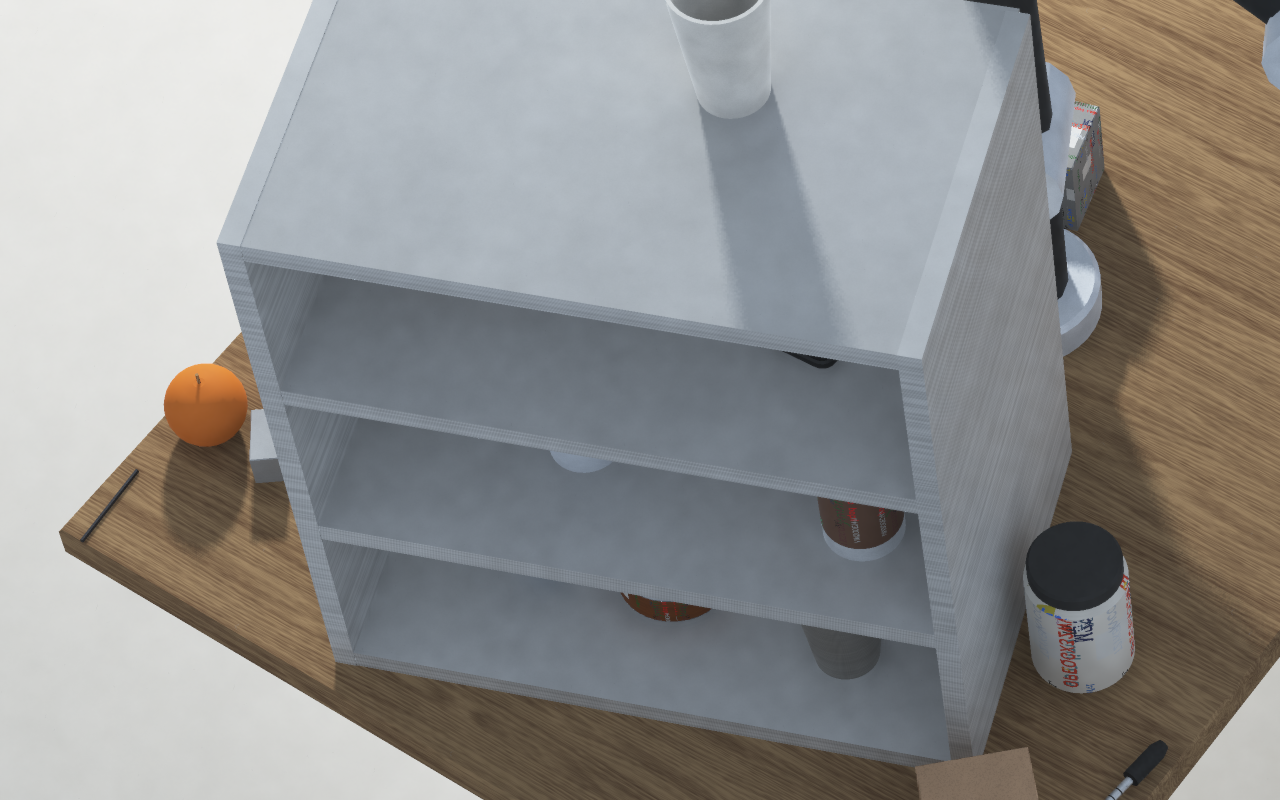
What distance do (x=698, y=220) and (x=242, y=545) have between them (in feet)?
2.10

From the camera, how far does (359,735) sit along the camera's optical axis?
5.15 metres

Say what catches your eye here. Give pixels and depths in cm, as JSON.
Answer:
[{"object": "jar", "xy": [1078, 607], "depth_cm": 410.2}]

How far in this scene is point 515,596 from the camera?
4275 millimetres

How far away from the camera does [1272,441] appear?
4.30 m

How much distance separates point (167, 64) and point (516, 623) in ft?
4.84

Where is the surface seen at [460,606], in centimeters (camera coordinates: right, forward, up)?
(-12.8, 427.5, -14.8)

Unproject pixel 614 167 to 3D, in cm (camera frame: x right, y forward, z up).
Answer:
(-1.7, 387.4, 15.1)

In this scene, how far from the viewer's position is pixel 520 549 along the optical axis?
410.1 cm

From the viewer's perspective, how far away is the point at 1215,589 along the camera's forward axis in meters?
4.23

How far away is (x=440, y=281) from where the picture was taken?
151.15 inches

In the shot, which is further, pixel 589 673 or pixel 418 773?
pixel 418 773

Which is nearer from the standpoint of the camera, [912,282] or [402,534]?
[912,282]

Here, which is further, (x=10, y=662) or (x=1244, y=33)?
(x=10, y=662)

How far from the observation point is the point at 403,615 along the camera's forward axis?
427.6 cm

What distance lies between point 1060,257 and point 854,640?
0.35 metres

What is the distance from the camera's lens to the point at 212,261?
215.36 inches

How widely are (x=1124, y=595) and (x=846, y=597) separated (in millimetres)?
208
